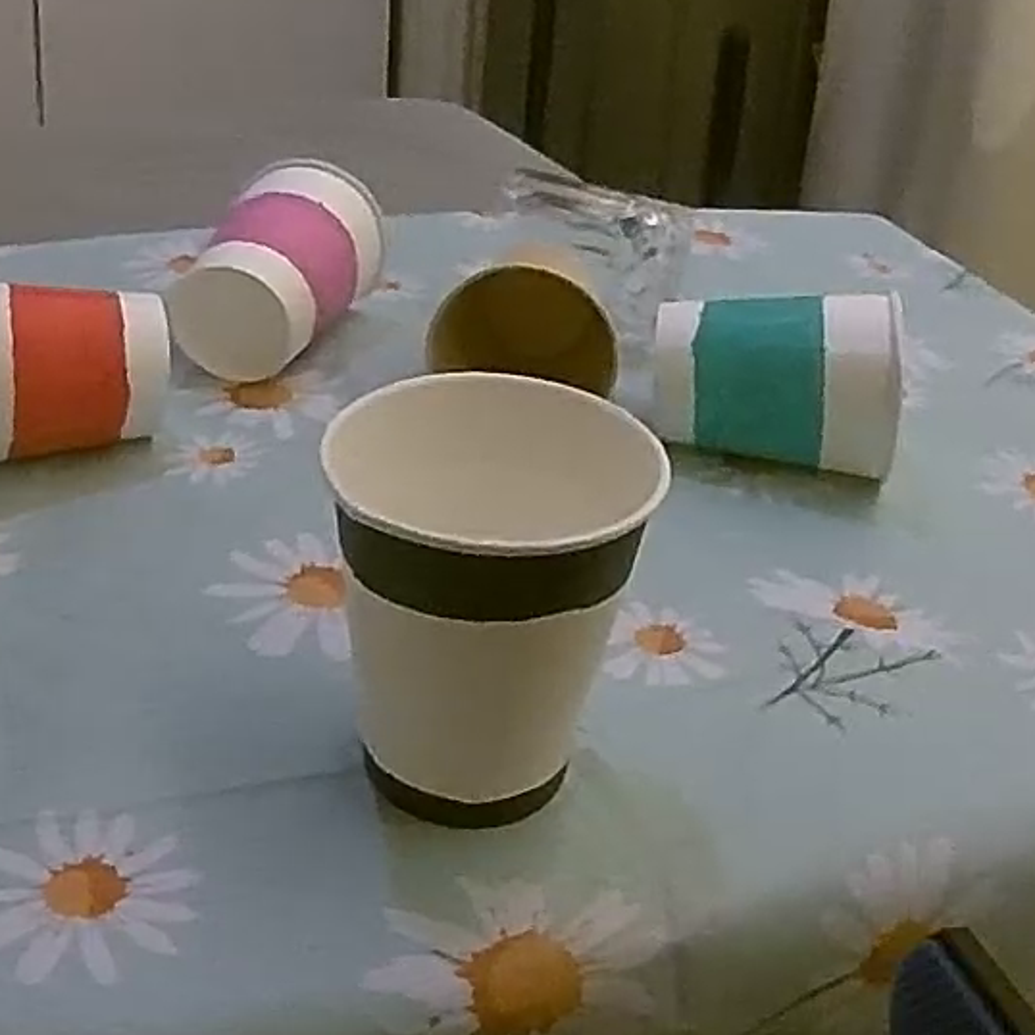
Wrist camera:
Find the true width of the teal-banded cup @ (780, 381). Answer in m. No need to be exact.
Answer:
0.06 meters
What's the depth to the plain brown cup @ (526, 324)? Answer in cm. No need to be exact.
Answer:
43 centimeters
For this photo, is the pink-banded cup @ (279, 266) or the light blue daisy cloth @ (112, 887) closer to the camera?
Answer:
the light blue daisy cloth
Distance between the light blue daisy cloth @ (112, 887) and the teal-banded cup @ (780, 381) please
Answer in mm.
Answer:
282 millimeters
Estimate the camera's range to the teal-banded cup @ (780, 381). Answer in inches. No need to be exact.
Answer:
16 inches
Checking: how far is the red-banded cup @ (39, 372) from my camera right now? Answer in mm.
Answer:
381 millimeters
